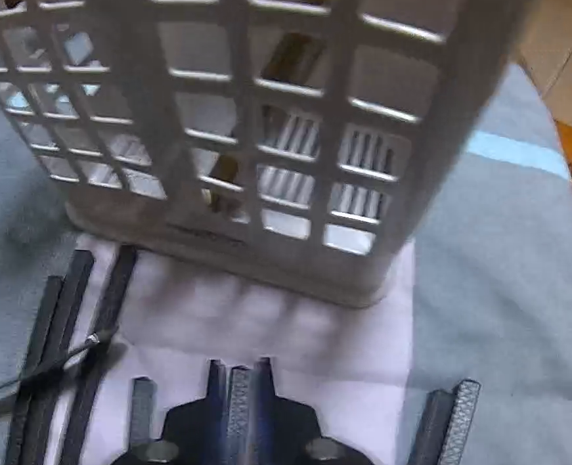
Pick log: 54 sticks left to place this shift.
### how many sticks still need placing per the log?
54 sticks

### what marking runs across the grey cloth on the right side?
a light blue stripe

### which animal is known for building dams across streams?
the beaver

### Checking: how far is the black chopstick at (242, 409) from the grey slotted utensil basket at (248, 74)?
About 3.6 inches, straight-line.

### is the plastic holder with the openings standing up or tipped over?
standing upright

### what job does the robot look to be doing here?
sorting thin sticks around a basket

